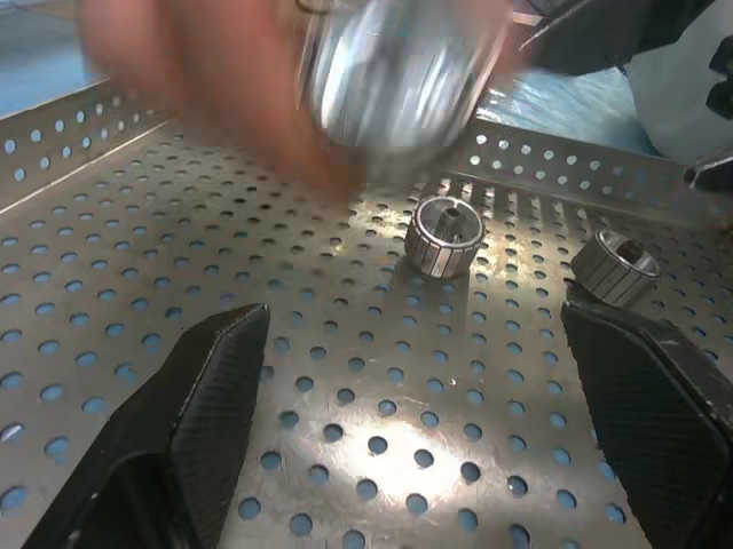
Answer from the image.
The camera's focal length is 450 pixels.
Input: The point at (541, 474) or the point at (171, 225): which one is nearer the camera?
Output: the point at (541, 474)
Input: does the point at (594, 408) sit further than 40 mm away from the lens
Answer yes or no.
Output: yes
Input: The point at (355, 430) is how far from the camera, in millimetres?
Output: about 145 mm
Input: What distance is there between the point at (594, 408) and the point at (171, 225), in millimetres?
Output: about 200 mm
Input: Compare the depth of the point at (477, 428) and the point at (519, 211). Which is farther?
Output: the point at (519, 211)
